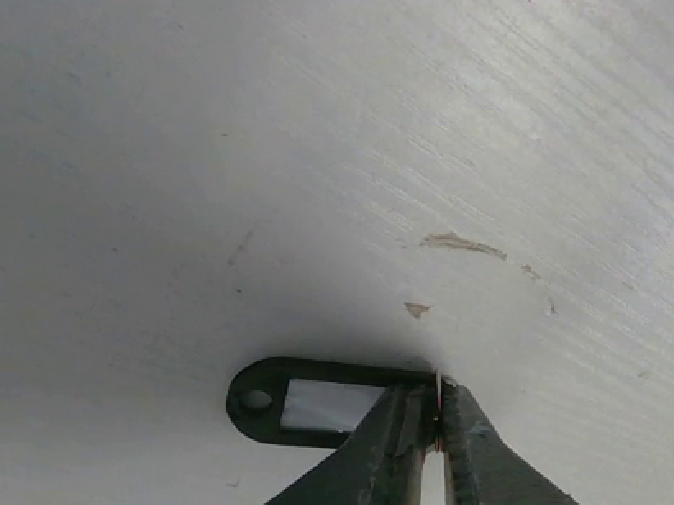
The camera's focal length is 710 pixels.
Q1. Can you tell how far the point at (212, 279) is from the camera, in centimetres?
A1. About 13.5 centimetres.

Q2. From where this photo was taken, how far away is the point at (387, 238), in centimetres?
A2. Its depth is about 13.4 centimetres.

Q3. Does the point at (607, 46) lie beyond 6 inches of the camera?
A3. no

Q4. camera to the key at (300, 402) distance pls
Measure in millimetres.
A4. Somewhere near 151 millimetres.

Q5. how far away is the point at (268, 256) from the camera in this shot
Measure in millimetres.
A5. Maybe 134 millimetres.

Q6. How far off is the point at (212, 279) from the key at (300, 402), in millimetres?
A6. That's roughly 34 millimetres.

